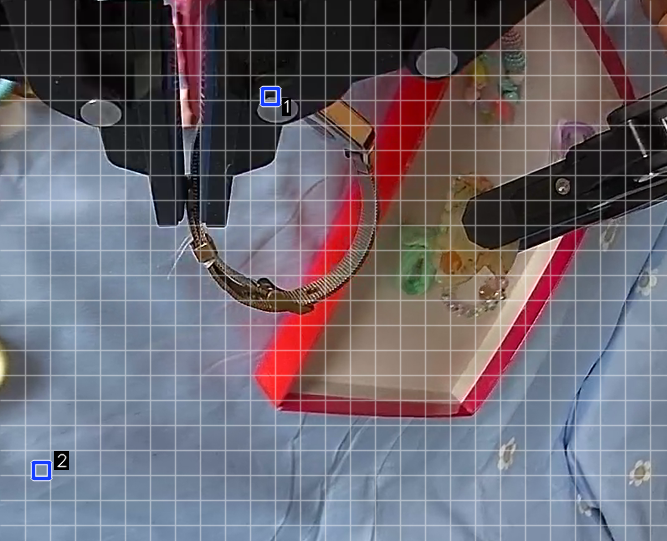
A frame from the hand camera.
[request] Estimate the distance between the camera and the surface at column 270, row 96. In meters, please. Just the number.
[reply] 0.080
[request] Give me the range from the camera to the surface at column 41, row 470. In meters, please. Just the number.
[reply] 0.189
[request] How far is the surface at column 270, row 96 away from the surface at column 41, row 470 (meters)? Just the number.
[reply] 0.198
